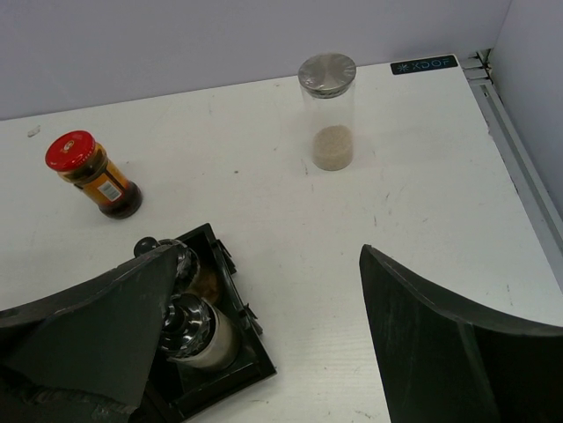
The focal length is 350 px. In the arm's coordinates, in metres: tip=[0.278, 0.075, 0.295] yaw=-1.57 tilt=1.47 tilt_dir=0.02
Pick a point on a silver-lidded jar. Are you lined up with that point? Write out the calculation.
Silver-lidded jar: at (327, 75)
Where the gripper would land if lowered straight down: (323, 369)
Offset right in the picture ≈ 0.036 m
Offset up in the picture ≈ 0.291 m
Picture right, in the arm's axes = (cos(yaw), sin(yaw)) = (cos(-1.57), sin(-1.57)) = (0.001, -1.000)
Picture up, in the arm's axes = (-sin(yaw), cos(yaw)) = (1.000, 0.001)
Move = offset right × picture right + offset up × picture up = 0.036 × (0.001, -1.000) + 0.291 × (1.000, 0.001) = (0.291, -0.036) m
Goal = tip + move = (0.278, 0.075) + (0.291, -0.036) = (0.569, 0.039) m
Length of the move = √(0.291² + (-0.036)²) = 0.293 m
Lined up (within 0.02 m)? 0.293 ≥ 0.02, so no
